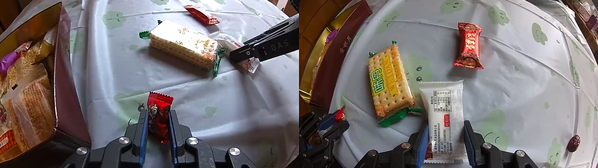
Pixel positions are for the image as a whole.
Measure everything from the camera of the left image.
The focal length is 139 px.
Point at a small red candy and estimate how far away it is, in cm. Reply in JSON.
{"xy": [159, 114], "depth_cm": 11.2}
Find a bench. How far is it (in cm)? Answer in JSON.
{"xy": [248, 112], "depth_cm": 13.0}
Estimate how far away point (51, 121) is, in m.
0.089
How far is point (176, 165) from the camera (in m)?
0.065
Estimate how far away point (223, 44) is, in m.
0.186
